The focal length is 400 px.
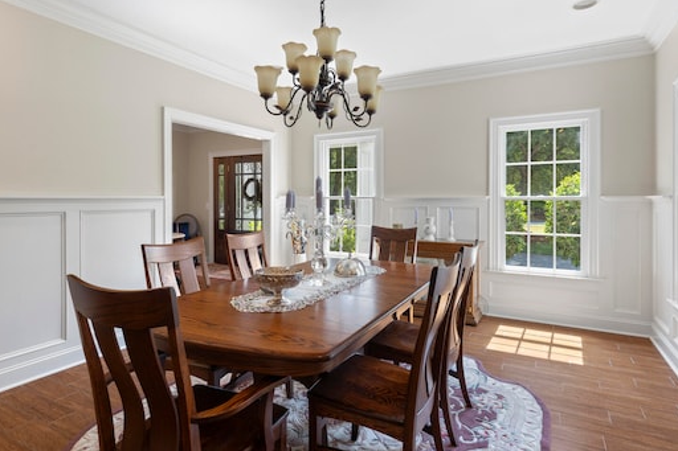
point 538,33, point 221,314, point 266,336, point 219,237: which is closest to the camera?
point 266,336

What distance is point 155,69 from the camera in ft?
11.7

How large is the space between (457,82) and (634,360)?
3.01 meters

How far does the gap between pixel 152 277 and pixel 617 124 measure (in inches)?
160

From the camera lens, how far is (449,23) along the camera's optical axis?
3216 mm

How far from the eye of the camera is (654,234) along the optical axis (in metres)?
3.59

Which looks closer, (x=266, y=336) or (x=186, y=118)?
(x=266, y=336)

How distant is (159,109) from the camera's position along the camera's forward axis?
364 centimetres

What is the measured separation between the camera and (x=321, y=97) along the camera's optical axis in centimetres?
243

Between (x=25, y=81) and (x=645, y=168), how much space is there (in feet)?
16.5

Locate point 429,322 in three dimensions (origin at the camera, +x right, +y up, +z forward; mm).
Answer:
(331, -350, 1500)

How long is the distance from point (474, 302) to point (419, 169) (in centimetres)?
157

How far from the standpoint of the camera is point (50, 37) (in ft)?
9.24

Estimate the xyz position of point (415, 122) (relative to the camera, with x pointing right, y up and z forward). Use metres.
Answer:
(0.88, 1.20, 4.59)

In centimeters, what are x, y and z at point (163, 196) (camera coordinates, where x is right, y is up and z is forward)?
(-164, 28, 373)

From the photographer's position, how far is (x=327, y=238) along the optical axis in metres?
2.35

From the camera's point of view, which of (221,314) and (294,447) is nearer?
(221,314)

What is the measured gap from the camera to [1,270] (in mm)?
2672

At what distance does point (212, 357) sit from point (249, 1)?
2.55 meters

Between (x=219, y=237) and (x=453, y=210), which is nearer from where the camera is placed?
(x=453, y=210)

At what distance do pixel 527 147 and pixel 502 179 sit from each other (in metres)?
0.40

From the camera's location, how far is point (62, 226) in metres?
2.97

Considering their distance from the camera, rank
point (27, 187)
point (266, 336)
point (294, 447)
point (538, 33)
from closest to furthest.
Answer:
1. point (266, 336)
2. point (294, 447)
3. point (27, 187)
4. point (538, 33)
